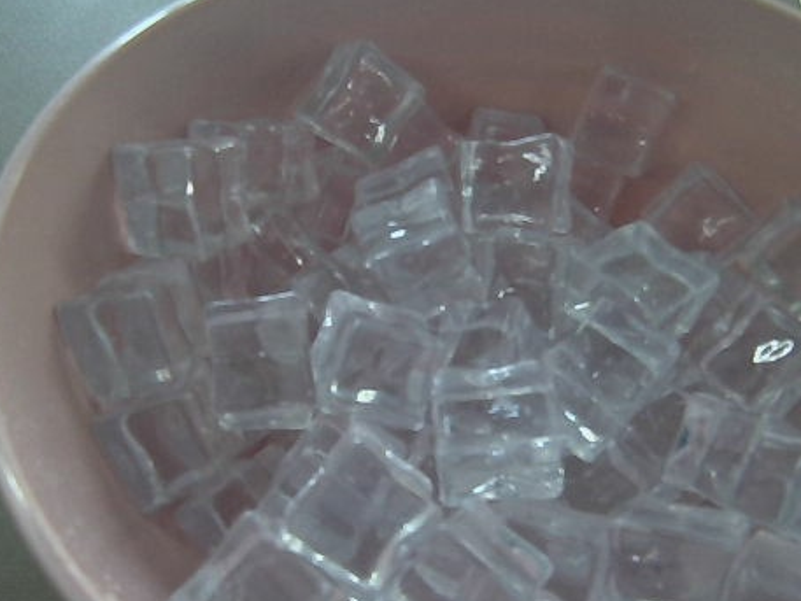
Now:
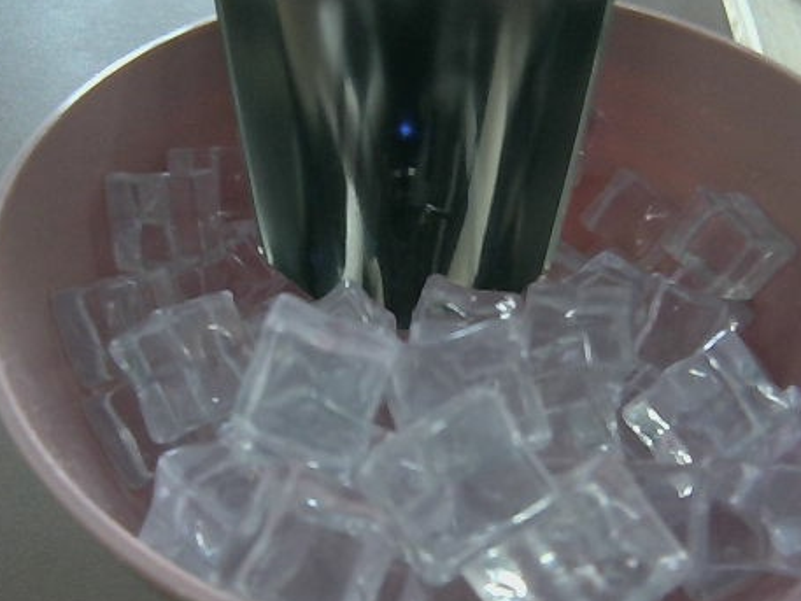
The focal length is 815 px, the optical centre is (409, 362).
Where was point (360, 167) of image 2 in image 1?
moved
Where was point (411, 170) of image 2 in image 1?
moved
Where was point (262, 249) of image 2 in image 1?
moved
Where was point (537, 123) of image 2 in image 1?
moved
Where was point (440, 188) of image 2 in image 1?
moved
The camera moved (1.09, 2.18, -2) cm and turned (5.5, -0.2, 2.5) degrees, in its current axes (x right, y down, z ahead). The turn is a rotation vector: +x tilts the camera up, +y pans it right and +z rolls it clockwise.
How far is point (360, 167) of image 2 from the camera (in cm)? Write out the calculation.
Match in image 1: it moved, so can't triangulate
Depth by eye ≈ 19.8 cm
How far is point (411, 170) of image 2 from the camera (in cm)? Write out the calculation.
Match in image 1: it moved, so can't triangulate
Depth by eye ≈ 19.8 cm
